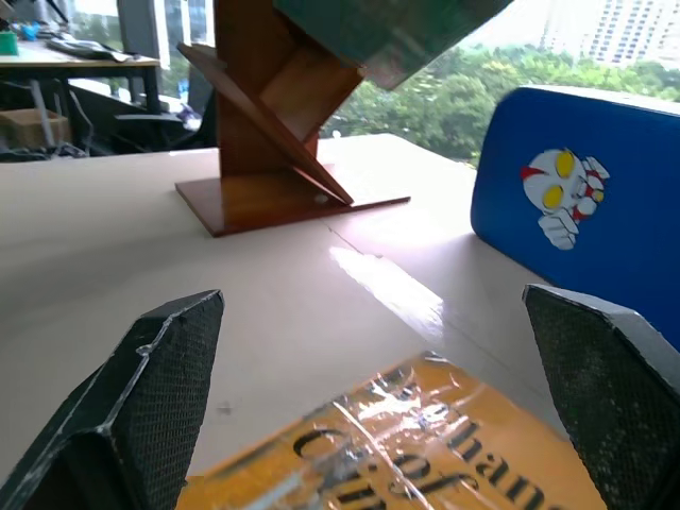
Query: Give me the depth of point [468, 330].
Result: 13.4 inches.
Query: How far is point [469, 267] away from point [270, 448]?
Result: 11.4 inches.
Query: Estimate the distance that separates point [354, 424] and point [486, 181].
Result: 13.1 inches.
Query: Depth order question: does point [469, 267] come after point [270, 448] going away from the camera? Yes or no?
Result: Yes.
